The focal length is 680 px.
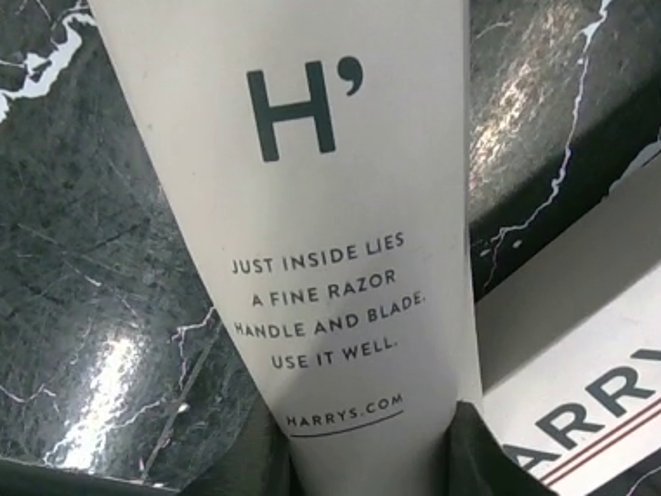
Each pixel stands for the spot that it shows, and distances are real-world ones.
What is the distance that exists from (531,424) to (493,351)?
2.1 cm

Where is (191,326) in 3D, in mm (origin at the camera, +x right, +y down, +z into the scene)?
(-36, 21, 182)

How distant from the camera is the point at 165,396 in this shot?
0.194 meters

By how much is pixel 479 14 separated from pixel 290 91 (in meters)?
0.067

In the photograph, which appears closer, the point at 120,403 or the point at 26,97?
the point at 26,97

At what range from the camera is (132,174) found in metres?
0.158

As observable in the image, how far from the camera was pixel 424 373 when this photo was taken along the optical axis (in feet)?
0.372

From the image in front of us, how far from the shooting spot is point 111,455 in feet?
0.673

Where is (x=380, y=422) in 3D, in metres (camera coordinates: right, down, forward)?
(0.008, 0.029, 0.112)

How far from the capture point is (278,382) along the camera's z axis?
112 millimetres

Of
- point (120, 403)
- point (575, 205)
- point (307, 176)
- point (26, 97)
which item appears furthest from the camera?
point (120, 403)

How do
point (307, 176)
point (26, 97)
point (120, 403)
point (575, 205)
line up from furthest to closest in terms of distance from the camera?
point (120, 403)
point (575, 205)
point (26, 97)
point (307, 176)

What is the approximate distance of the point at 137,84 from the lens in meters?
0.104

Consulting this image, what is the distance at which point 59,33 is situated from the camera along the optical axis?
0.460ft

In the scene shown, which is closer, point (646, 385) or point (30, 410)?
point (646, 385)

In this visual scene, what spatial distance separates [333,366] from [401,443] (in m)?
0.019

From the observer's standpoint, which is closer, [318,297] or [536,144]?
[318,297]

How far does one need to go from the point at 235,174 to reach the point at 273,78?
15 millimetres

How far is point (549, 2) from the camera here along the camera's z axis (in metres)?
0.145

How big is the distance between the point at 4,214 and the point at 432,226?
0.338 feet

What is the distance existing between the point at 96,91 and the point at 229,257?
0.201 feet

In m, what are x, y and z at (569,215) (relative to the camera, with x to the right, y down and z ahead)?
(0.063, -0.008, 0.175)

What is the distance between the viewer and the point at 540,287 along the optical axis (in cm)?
17.0
